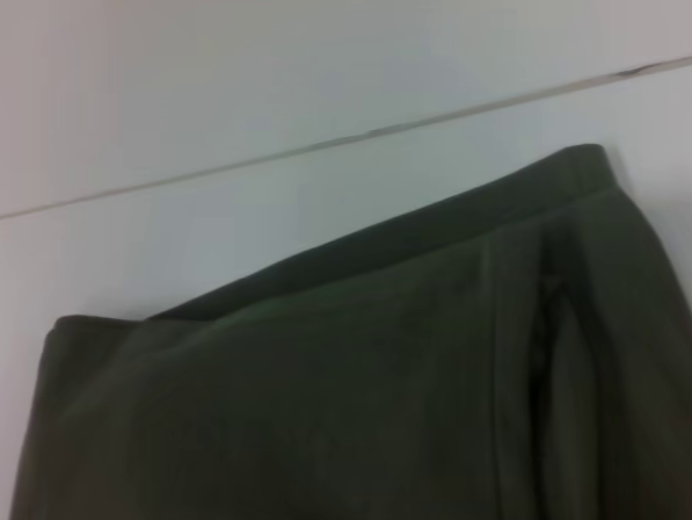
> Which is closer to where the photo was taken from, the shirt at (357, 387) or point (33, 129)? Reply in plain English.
Going with the shirt at (357, 387).
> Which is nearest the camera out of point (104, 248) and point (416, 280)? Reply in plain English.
I'd say point (416, 280).
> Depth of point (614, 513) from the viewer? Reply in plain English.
20.0 centimeters, roughly.
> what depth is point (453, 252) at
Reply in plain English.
25.8 centimeters from the camera.
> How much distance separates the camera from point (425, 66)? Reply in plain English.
About 32.7 centimeters.
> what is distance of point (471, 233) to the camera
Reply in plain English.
Depth: 27.3 centimeters.
